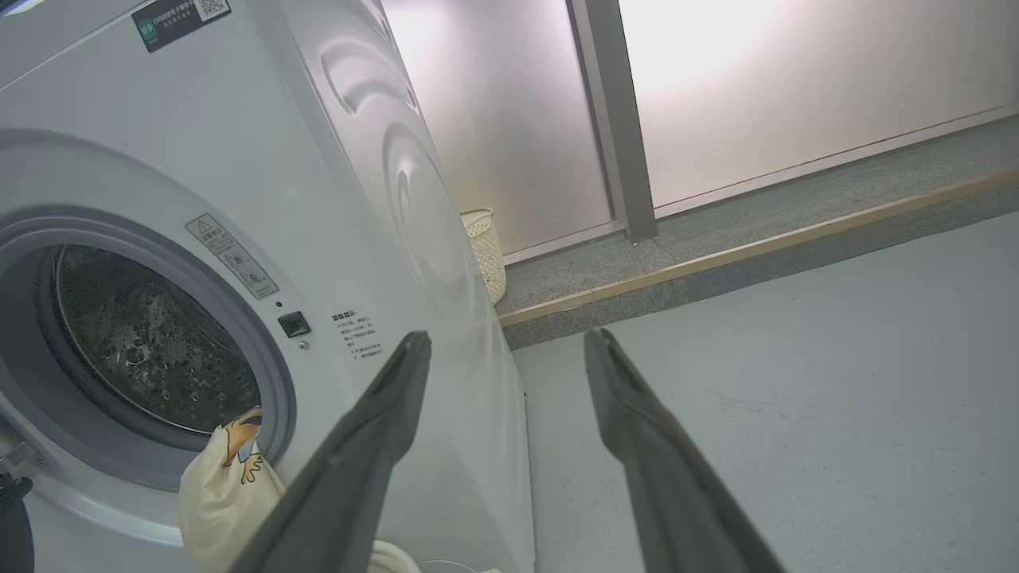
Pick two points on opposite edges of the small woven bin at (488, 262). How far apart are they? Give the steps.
True span ≈ 27.0 cm
Endpoints: (475, 209), (498, 300)
Span in the image = √((498 - 475)² + (300 - 209)²) = 94 px
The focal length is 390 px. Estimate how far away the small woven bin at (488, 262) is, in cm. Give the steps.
Depth = focal length × true span / span in the image = 390 × 27.0 / 94 = 112.0 cm
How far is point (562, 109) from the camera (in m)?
1.237
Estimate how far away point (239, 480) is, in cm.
41.2
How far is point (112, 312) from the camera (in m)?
0.554
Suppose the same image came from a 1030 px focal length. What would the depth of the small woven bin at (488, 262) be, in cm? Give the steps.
Depth = focal length × true span / span in the image = 1030 × 27.0 / 94 = 295.9 cm
